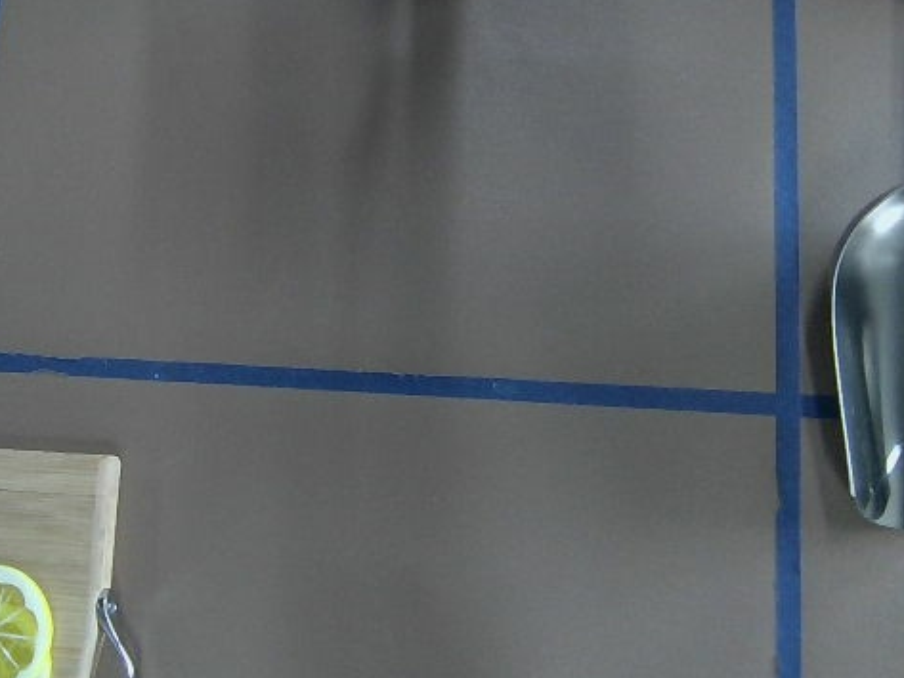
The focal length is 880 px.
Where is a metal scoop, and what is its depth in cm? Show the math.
Location: (885, 356)
Opposite edges: (884, 195), (884, 526)
Size in the image = 526 − 195 = 331 px
Physical size ≈ 13.7 cm
Depth = focal length × physical size ÷ size in the image = 880 × 13.7 ÷ 331 = 36.4 cm
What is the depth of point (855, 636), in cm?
37.0
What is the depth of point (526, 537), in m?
0.40
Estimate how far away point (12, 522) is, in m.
0.41
